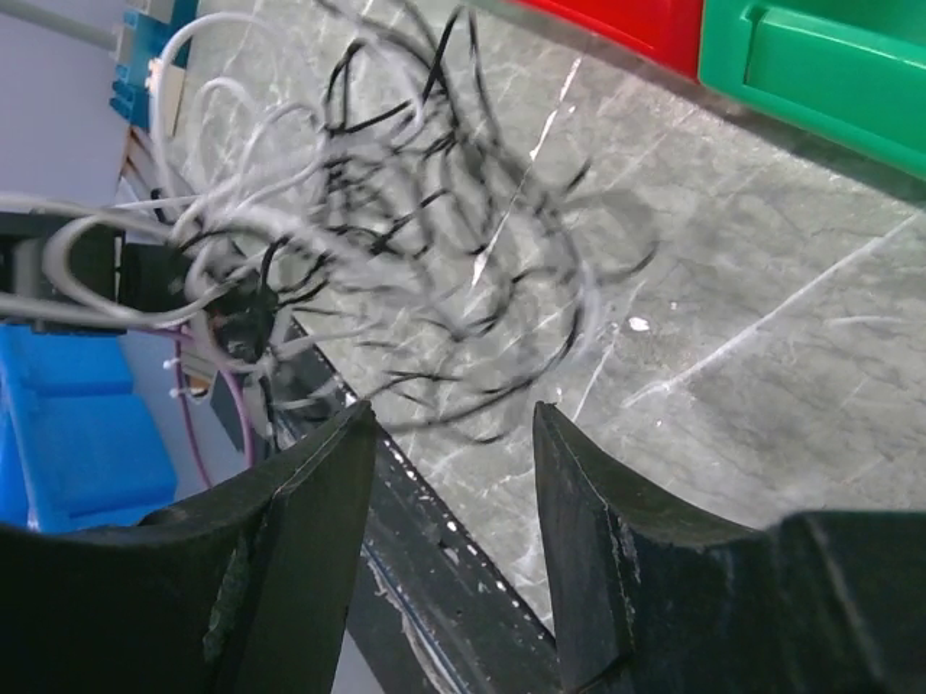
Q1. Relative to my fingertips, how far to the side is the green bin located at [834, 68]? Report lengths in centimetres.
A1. 9.3 cm to the right

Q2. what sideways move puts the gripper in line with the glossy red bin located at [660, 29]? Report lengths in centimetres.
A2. 6.1 cm to the right

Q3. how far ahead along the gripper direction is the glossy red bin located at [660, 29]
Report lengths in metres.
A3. 0.102 m

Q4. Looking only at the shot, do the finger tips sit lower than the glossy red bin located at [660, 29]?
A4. yes

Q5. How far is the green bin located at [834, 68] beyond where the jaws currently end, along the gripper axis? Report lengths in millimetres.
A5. 60 mm

